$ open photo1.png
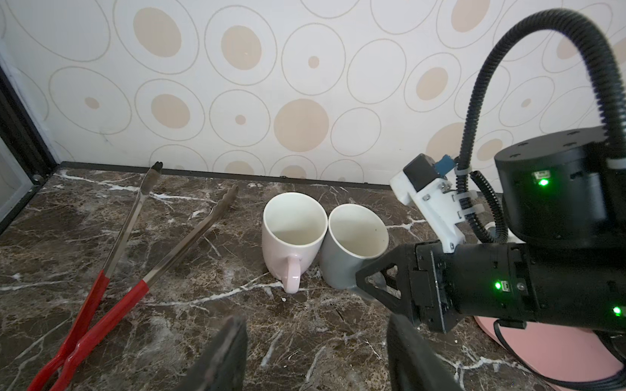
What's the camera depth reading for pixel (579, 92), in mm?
495
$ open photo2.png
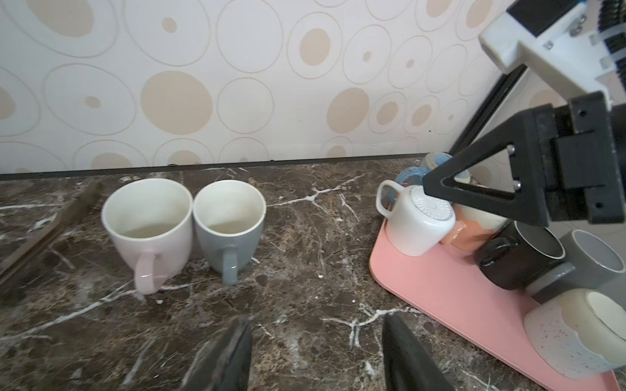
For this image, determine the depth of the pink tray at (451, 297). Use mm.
405
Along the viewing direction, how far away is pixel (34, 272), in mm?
298
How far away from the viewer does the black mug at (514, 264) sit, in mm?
413
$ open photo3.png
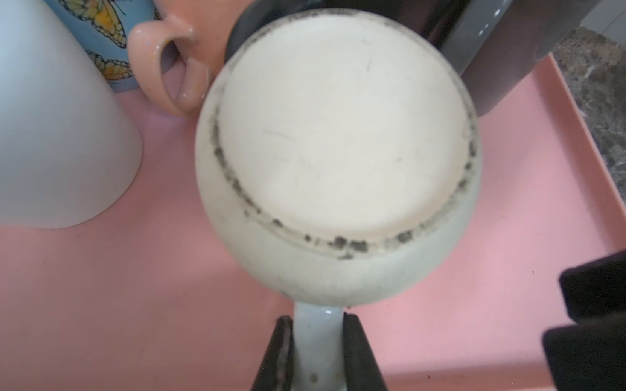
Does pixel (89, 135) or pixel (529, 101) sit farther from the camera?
pixel (529, 101)
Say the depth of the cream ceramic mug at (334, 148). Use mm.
62
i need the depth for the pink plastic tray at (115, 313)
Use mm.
132
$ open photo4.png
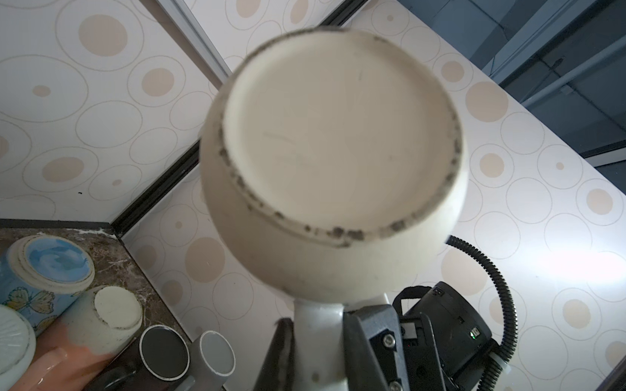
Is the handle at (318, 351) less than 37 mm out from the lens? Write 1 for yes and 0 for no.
0
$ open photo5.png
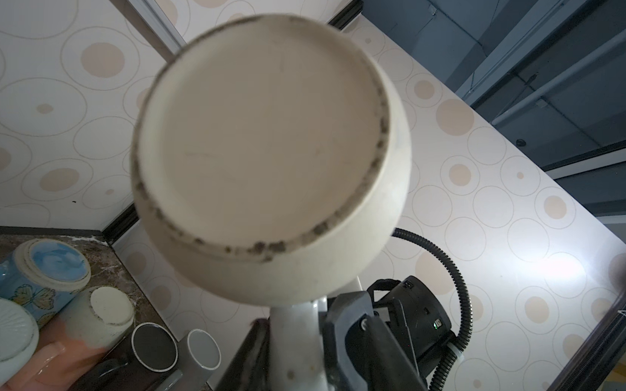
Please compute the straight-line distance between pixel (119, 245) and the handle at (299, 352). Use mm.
812
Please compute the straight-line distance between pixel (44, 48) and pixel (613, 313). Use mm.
1202
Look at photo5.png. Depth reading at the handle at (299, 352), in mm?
85
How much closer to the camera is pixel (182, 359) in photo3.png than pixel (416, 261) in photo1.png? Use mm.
99
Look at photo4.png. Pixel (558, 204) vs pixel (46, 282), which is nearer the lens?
pixel (46, 282)
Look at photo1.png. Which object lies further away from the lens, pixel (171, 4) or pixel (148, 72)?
pixel (148, 72)
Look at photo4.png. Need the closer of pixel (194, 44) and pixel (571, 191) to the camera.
pixel (194, 44)
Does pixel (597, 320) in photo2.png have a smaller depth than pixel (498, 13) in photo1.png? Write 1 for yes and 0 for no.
1
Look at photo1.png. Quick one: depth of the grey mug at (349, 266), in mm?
314
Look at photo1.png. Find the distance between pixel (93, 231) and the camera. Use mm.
360
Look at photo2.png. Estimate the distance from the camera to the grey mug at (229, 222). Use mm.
340
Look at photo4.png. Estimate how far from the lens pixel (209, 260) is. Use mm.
650
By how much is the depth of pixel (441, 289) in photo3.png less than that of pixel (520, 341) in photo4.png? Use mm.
427
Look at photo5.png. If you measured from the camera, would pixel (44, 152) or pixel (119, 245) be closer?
pixel (44, 152)
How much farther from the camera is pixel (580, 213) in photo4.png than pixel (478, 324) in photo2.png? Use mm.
200
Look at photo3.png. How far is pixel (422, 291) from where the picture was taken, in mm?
140
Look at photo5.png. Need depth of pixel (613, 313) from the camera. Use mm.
601
